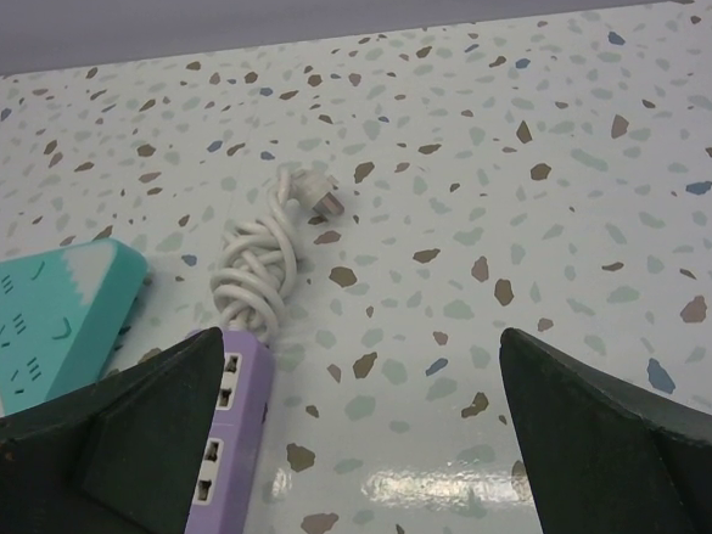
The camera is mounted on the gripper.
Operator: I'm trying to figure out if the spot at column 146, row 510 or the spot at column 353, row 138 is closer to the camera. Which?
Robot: The spot at column 146, row 510.
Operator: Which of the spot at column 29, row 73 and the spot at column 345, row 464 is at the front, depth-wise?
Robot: The spot at column 345, row 464.
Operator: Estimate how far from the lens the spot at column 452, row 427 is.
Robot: About 10.9 inches.
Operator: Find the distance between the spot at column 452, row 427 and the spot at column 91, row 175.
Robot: About 15.6 inches.
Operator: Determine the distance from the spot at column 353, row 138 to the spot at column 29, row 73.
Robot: About 16.9 inches.
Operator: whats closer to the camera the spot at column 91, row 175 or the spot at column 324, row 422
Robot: The spot at column 324, row 422.
